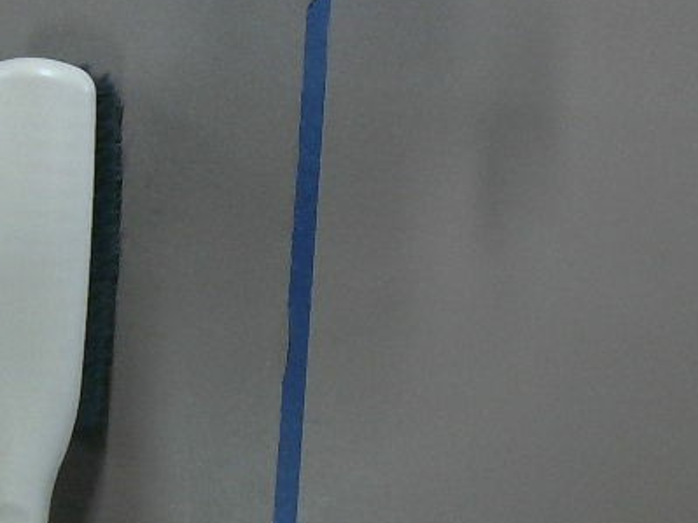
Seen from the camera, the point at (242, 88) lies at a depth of 34.4 cm.
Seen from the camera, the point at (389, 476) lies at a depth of 35.7 cm.
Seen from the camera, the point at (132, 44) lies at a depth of 33.9 cm.
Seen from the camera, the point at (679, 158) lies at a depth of 35.7 cm.
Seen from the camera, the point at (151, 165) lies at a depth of 34.3 cm.
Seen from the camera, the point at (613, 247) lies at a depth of 35.8 cm.
